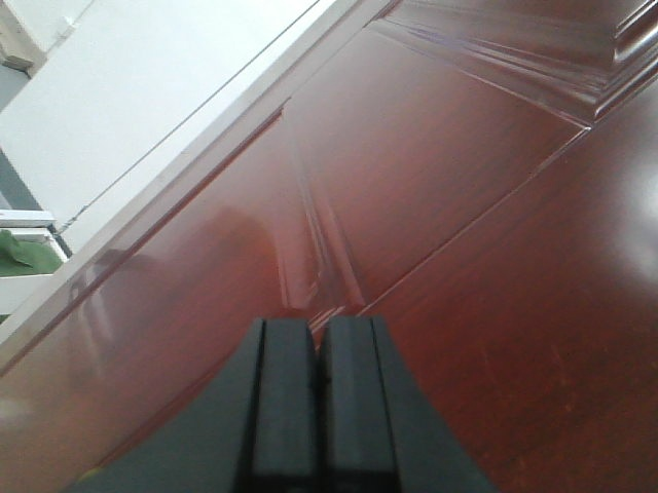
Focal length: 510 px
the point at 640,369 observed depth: 0.16 meters
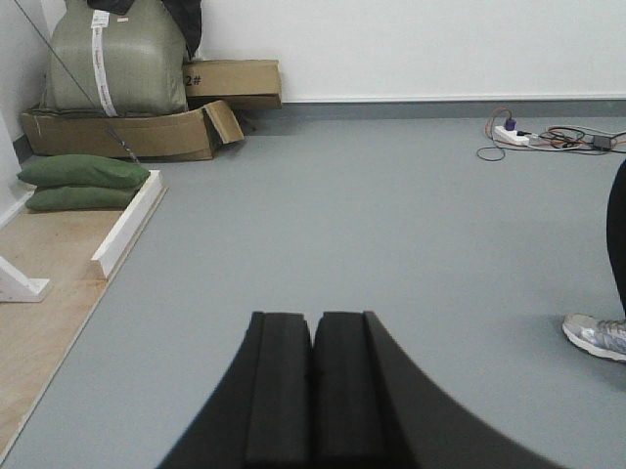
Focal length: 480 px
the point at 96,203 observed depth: 1.95 meters
